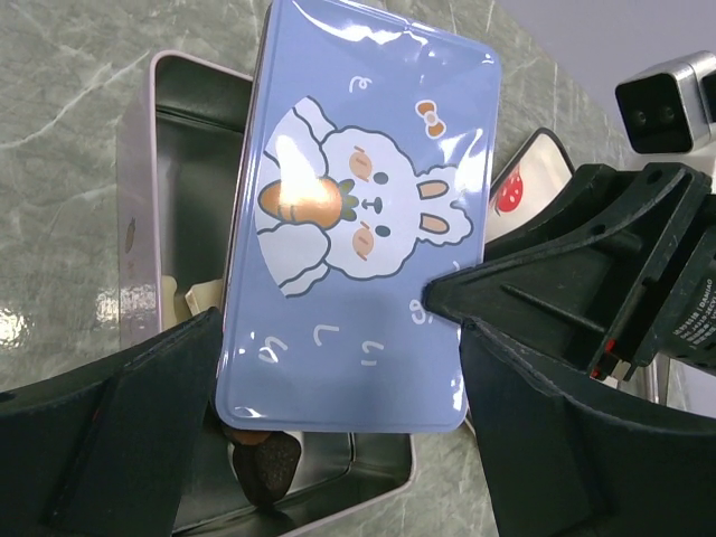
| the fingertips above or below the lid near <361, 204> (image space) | below |
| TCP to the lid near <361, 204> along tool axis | 64 millimeters |
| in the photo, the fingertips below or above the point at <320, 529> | above |
